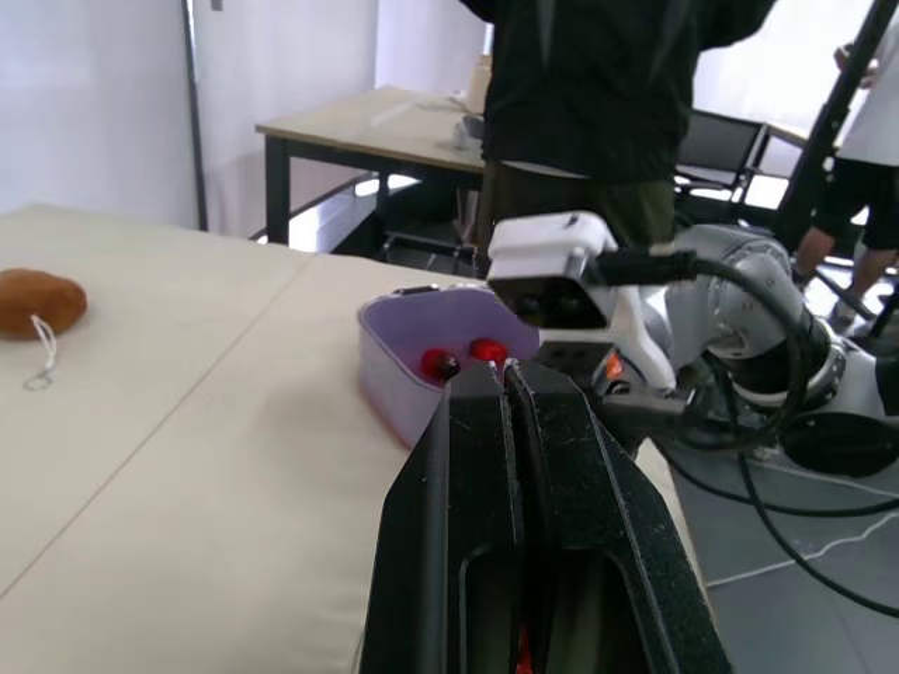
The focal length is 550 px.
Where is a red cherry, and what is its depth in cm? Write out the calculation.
Pixel: (485, 350)
Endpoints: (469, 347), (507, 352)
Size in the image = sqrt((507 - 469)^2 + (352 - 347)^2) = 38 px
True size ≈ 3.9 cm
Depth = focal length * true size / size in the image = 550 * 3.9 / 38 = 56.4 cm
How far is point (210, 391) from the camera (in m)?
0.444
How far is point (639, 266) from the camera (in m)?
0.191
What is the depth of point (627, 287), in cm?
21.1
